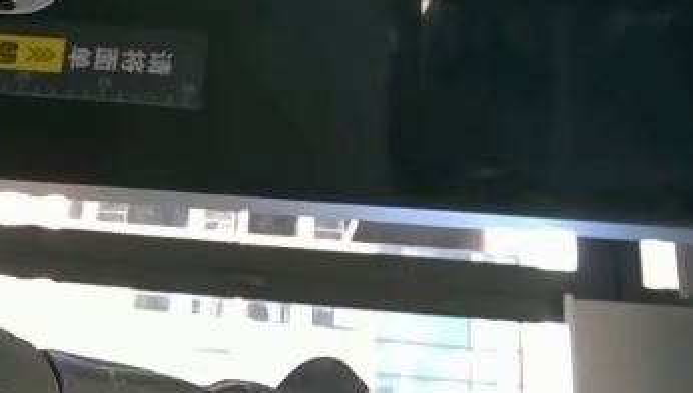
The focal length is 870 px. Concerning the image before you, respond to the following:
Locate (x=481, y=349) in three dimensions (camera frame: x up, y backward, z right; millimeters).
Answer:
(-375, -2224, 316)

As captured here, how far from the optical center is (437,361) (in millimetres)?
2216

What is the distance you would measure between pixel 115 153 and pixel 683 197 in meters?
0.279

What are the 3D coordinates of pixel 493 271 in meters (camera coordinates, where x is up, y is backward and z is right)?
(-0.180, -2.179, 0.336)

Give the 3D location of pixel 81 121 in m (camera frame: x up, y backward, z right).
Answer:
(0.040, -0.440, -0.140)

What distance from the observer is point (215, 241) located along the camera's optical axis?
2.242 m

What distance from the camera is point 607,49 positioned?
1.516 feet

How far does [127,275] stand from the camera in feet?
7.260

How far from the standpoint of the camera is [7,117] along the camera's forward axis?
437 mm

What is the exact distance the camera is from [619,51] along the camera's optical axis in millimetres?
462

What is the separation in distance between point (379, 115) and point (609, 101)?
0.364 ft

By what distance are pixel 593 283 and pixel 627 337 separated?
0.766 ft

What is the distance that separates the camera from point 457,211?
446 millimetres

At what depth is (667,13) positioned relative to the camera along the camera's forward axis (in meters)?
0.467

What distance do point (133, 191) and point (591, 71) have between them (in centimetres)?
23.7

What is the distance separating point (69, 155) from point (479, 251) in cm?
185.3

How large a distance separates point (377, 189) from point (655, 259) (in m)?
1.768

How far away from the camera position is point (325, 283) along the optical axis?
7.265 ft
